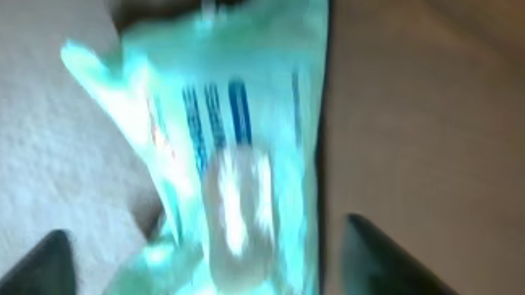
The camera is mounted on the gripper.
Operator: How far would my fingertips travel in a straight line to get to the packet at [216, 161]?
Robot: 4.7 centimeters
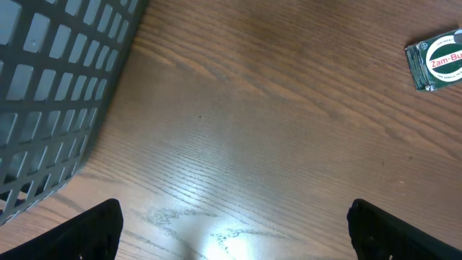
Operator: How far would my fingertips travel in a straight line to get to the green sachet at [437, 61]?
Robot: 33.7 centimeters
